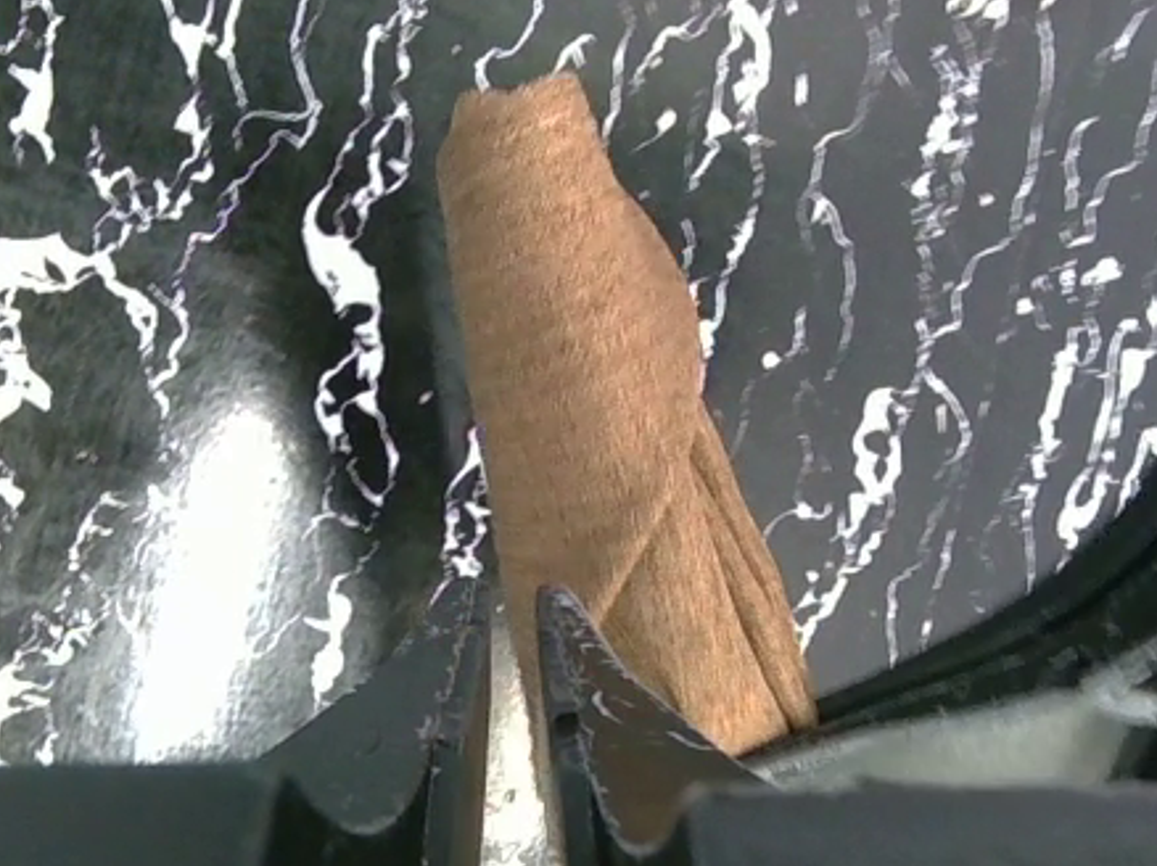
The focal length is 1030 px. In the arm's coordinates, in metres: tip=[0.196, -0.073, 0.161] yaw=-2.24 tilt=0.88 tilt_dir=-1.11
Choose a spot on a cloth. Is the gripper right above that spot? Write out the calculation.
Cloth: at (614, 492)
Spot straight below the gripper: (266, 493)
Gap right in the picture ≈ 0.034 m
Gap up in the picture ≈ 0.013 m
Picture right, in the arm's axes = (cos(yaw), sin(yaw)) = (cos(-2.24), sin(-2.24)) = (-0.620, -0.784)
Picture up, in the arm's axes = (-sin(yaw), cos(yaw)) = (0.784, -0.620)
Move = gap right · picture right + gap up · picture up = 0.034 · (-0.620, -0.784) + 0.013 · (0.784, -0.620) = (-0.011, -0.035) m
Goal = tip + move = (0.196, -0.073) + (-0.011, -0.035) = (0.185, -0.108) m
Distance to move = √((-0.011)² + (-0.035)²) = 0.037 m
Lined up (within 0.02 m)? 0.037 ≥ 0.02, so no
